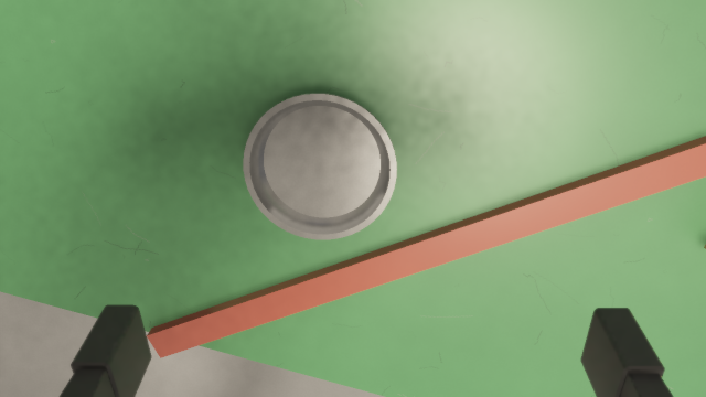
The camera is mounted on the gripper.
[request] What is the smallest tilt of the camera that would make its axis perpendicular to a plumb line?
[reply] 68°.
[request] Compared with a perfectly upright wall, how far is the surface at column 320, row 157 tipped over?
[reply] 90°.
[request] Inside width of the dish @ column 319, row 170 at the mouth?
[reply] 0.06 meters.
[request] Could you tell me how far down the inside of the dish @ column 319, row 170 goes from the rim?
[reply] 0.01 meters.
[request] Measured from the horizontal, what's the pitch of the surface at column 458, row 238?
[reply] 0°.
